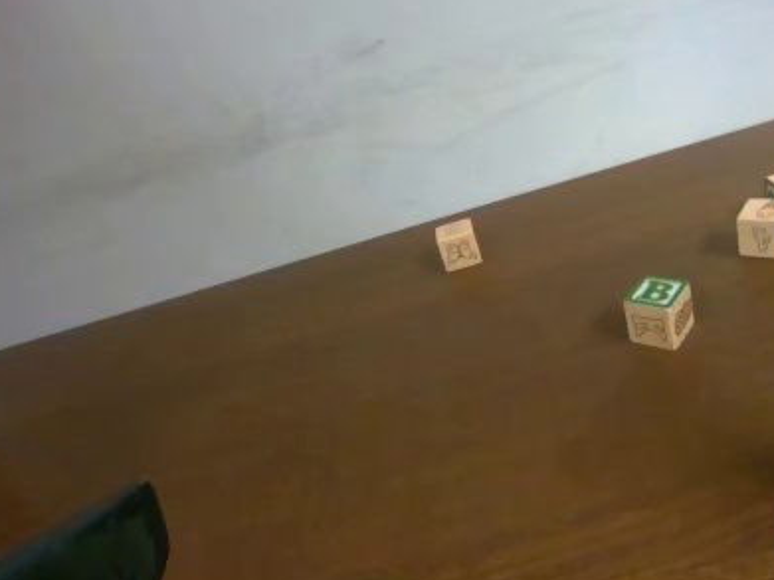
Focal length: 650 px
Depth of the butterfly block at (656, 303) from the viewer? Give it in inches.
about 14.6 in
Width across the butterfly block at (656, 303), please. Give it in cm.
about 3.9 cm
